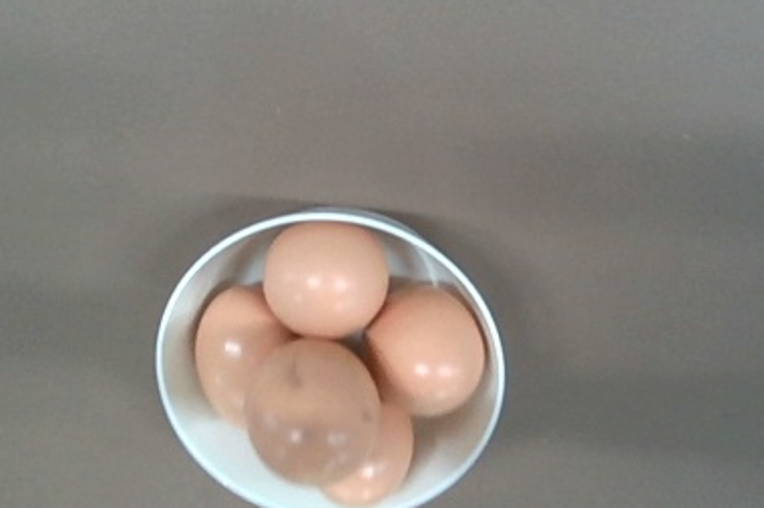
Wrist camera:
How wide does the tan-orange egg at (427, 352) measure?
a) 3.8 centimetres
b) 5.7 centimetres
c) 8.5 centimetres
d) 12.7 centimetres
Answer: a
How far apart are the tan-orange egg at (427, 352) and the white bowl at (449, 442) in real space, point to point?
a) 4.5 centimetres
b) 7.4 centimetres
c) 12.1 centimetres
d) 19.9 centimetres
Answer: a
